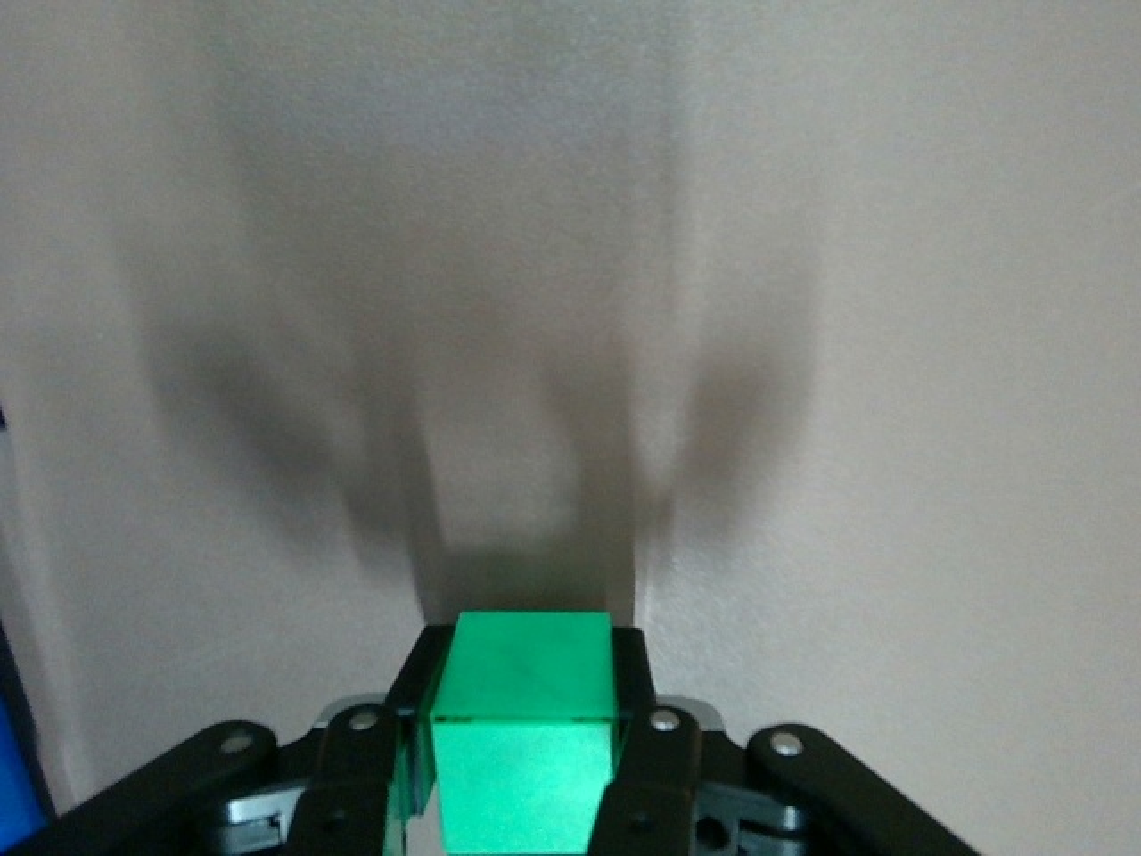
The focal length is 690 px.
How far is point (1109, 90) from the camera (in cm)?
12.0
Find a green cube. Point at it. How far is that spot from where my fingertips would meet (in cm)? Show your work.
Where the fingertips would meet: pixel (532, 697), depth ≈ 16.4 cm
Green cube: pixel (525, 712), depth ≈ 12.1 cm
Forward = object depth − fingertip depth = 12.1 − 16.4 = -4.3 cm
Right of the fingertips ≈ 0.1 cm
Down from the fingertips ≈ -1.4 cm
Distance = √(forward² + right² + down²) = √((-4.3)² + 0.1² + (-1.4)²) = 4.5 cm
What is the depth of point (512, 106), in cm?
12.5
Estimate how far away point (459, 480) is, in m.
0.151
